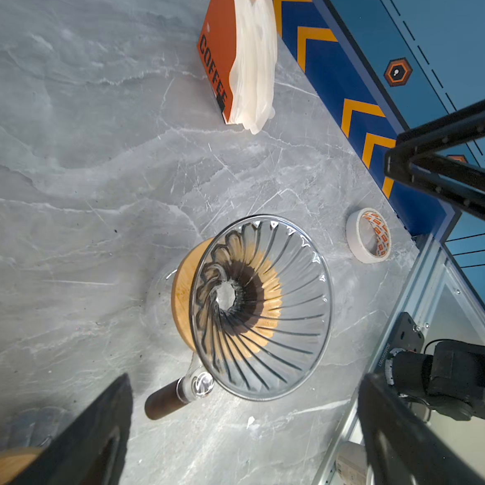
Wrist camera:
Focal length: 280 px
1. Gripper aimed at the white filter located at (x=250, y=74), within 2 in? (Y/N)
N
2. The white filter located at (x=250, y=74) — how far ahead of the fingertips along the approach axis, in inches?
approx. 13.8 in
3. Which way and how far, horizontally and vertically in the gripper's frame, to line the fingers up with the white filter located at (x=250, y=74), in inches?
right by 0.4 in; up by 3.7 in
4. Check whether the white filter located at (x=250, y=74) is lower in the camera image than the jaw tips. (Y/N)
N
